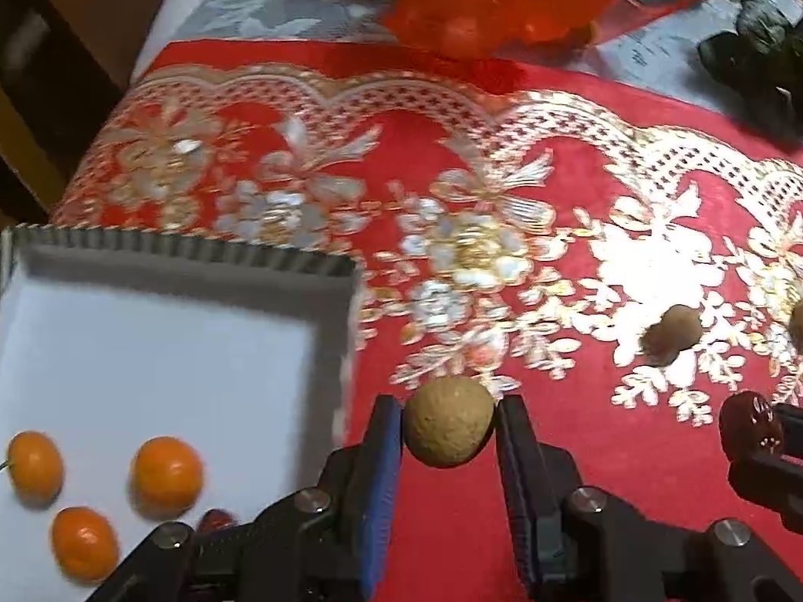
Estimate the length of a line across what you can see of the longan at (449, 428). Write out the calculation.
Real span ≈ 2.3 cm
Opposite edges: (449, 376), (449, 468)
Apparent span = 468 - 376 = 92 px
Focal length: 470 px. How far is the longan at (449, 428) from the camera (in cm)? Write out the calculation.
Distance from the camera = focal length * real span / apparent span = 470 * 2.3 / 92 = 11.8 cm
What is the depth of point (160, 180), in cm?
24.7
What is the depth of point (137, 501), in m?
0.17
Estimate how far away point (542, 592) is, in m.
0.07
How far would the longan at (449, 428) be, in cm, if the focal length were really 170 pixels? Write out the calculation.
Distance from the camera = focal length * real span / apparent span = 170 * 2.3 / 92 = 4.2 cm
